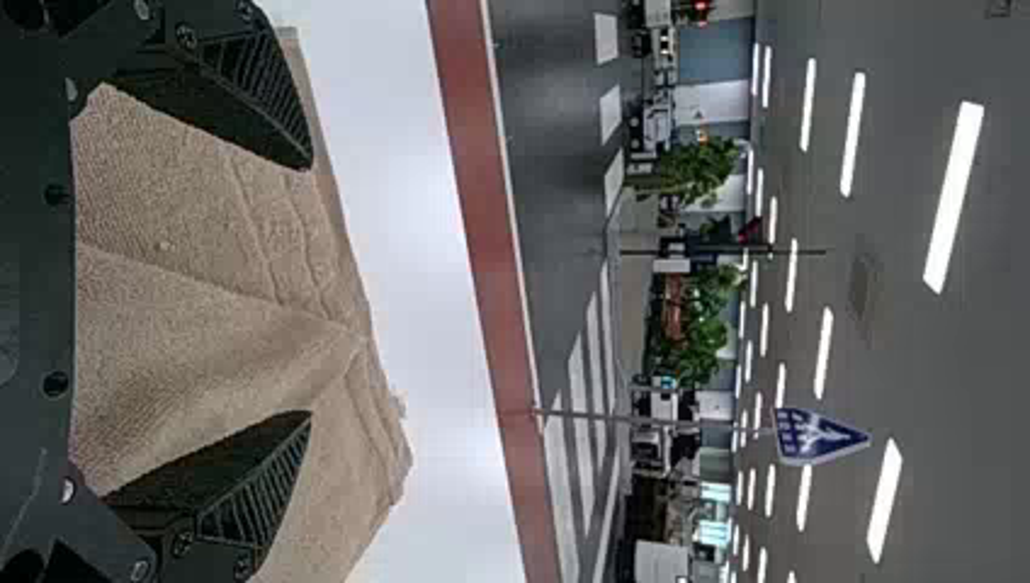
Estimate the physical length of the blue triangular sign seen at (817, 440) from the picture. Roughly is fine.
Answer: It measures roughly 50 cm.
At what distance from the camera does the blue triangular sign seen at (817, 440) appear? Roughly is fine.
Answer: 302 cm from the camera.
